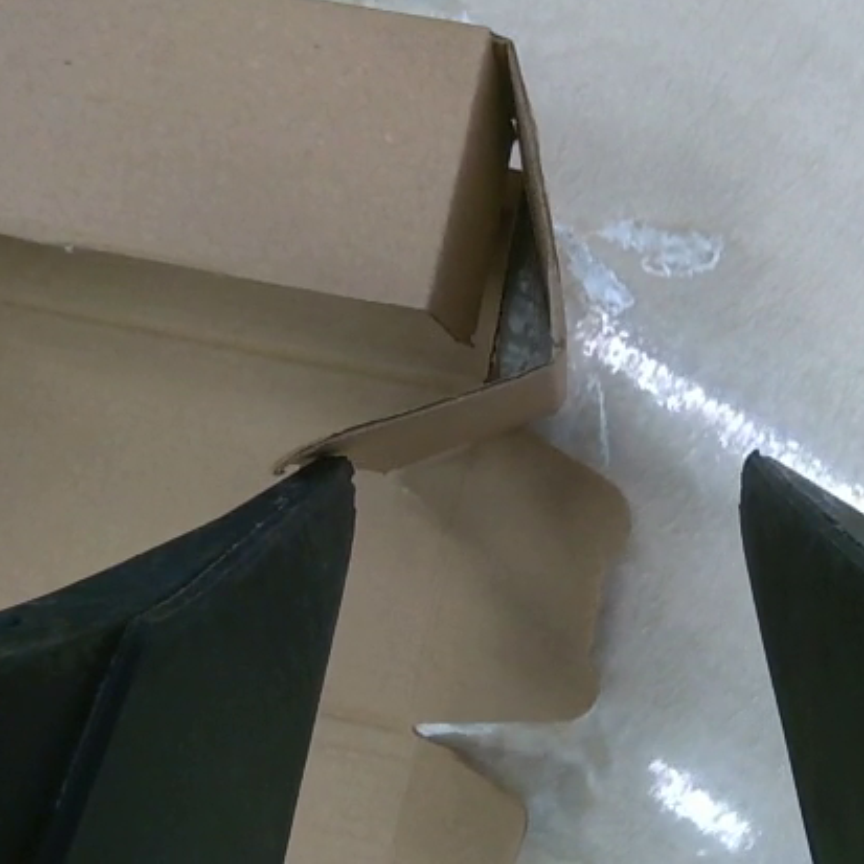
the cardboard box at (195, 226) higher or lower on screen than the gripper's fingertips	higher
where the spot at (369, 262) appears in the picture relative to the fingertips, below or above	above
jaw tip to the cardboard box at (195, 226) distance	7.1 cm
